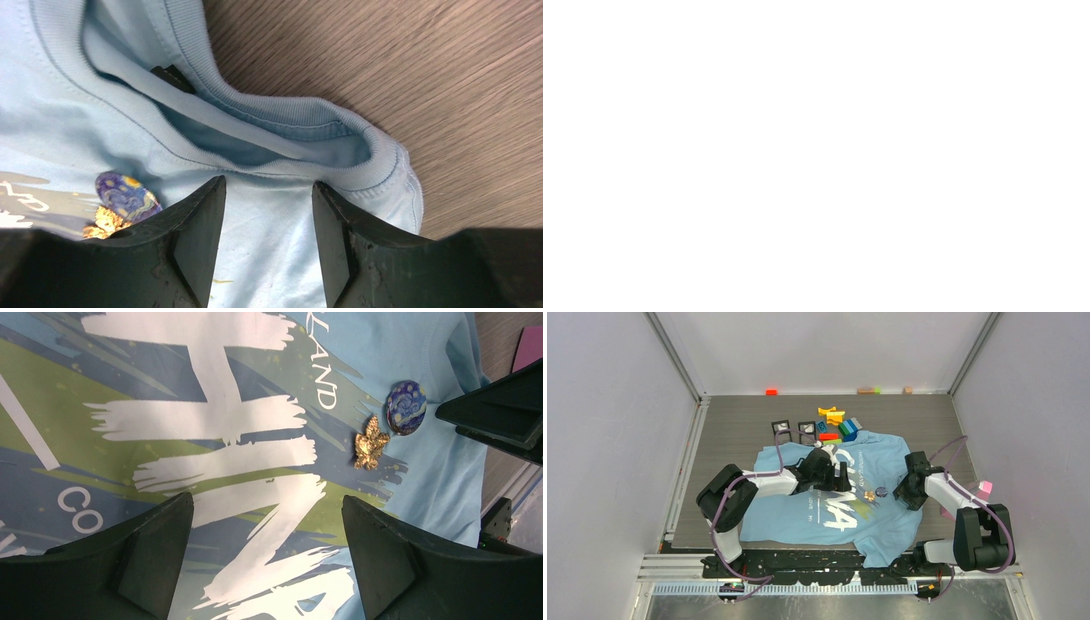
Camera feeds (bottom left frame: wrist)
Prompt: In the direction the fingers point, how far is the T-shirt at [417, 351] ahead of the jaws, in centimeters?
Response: 13.2cm.

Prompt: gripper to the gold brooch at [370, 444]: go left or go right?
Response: Right.

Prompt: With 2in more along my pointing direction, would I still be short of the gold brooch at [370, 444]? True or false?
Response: True.

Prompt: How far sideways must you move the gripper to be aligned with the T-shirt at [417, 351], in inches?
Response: 4.8in to the right.

